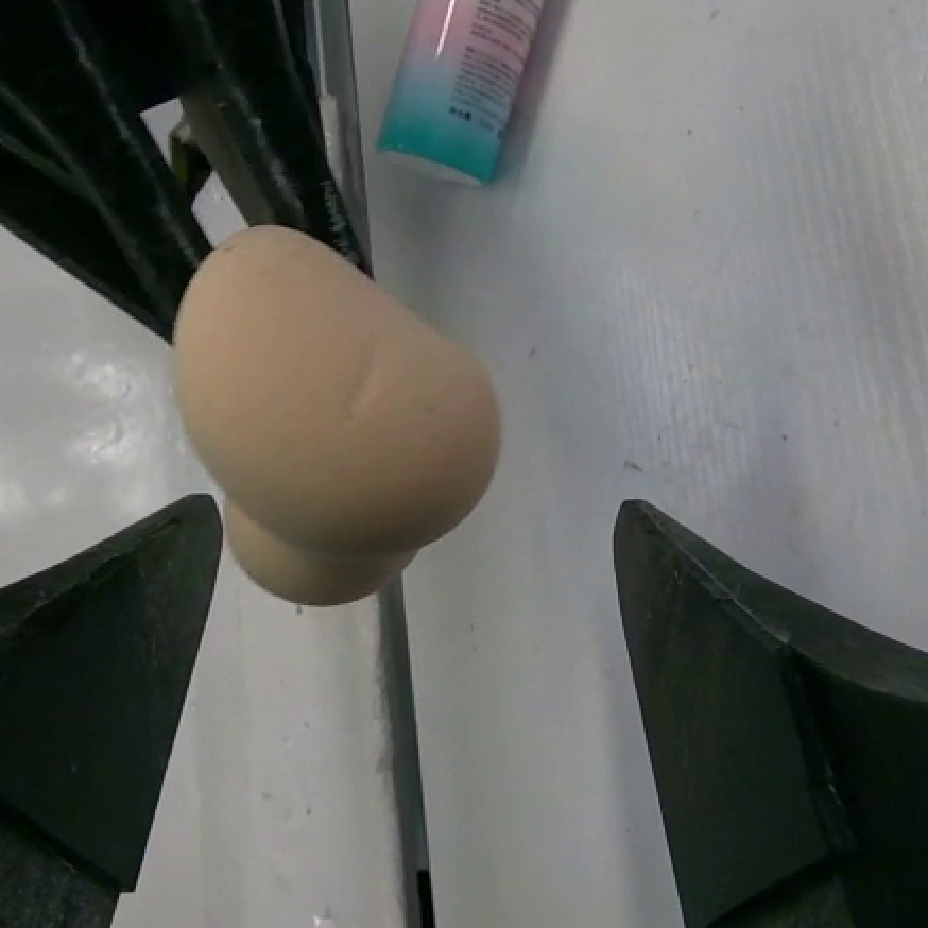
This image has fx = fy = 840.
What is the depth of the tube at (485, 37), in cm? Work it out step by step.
Actual span ≈ 4.3 cm
Endpoints: (414, 17), (528, 49)
Span in the image = √((528 − 414)² + (49 − 17)²) = 118 px
Depth = focal length × actual span ÷ span in the image = 840 × 4.3 ÷ 118 = 30.6 cm
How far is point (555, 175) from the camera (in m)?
0.304
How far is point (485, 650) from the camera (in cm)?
30.4
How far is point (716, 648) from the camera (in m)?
0.095
